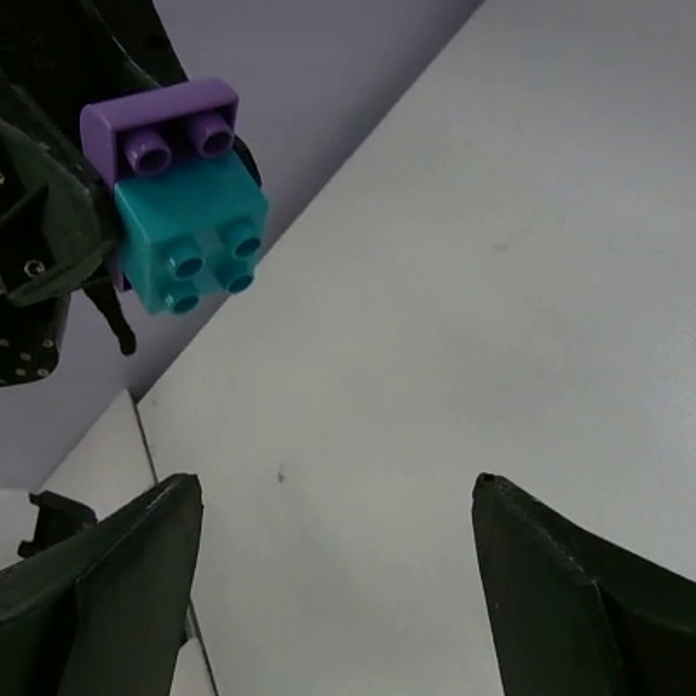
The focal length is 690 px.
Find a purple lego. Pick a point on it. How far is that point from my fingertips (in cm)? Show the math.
Where the fingertips would meet: pixel (334, 487), depth ≈ 14.9 cm
Purple lego: pixel (137, 134), depth ≈ 15.2 cm
Ahead = object depth - fingertip depth = 15.2 - 14.9 = 0.3 cm
Right of the fingertips ≈ -4.4 cm
Down from the fingertips ≈ -7.8 cm
Distance = √(ahead² + right² + down²) = √(0.3² + (-4.4)² + (-7.8)²) = 9.0 cm
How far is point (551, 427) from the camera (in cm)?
45.5
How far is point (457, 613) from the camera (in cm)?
44.2
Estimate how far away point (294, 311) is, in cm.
71.3
